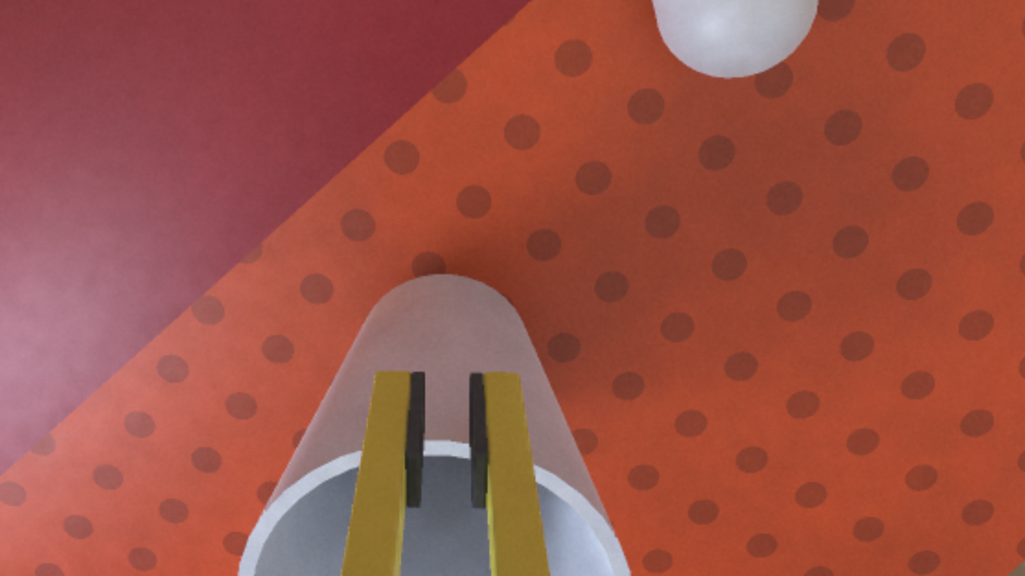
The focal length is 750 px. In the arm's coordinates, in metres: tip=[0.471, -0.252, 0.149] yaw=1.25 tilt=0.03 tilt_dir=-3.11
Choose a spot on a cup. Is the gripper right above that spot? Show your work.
Cup: at (446, 529)
Spot straight below the gripper: (453, 194)
Gap right in the picture ~ -0.001 m
Gap up in the picture ~ -0.080 m
Picture right, in the arm's axes = (cos(yaw), sin(yaw)) = (cos(1.25), sin(1.25)) = (0.315, 0.949)
Picture up, in the arm's axes = (-sin(yaw), cos(yaw)) = (-0.949, 0.315)
Move = gap right * picture right + gap up * picture up = -0.001 * (0.315, 0.949) + (-0.080) * (-0.949, 0.315) = (0.076, -0.026) m
Goal = tip + move = (0.471, -0.252) + (0.076, -0.026) = (0.547, -0.278) m
Length of the move = sqrt(0.076**2 + (-0.026)**2) = 0.080 m
Lined up (within 0.02 m)? 0.080 >= 0.02, so no
